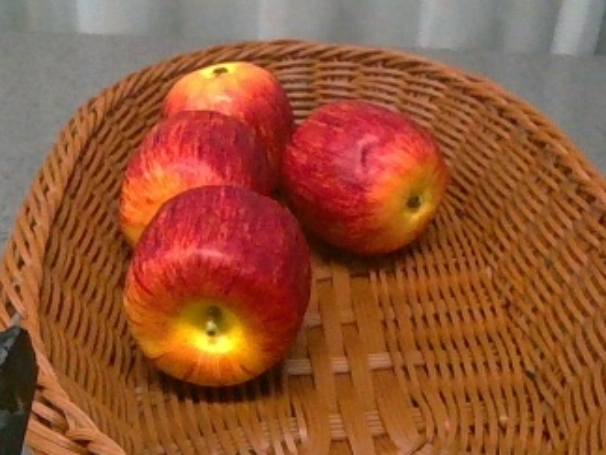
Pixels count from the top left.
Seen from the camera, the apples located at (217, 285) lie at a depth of 9.6 inches.
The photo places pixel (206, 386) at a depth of 10.5 inches.
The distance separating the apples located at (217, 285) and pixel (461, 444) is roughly 4.0 inches.
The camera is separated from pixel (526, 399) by 11.2 inches.
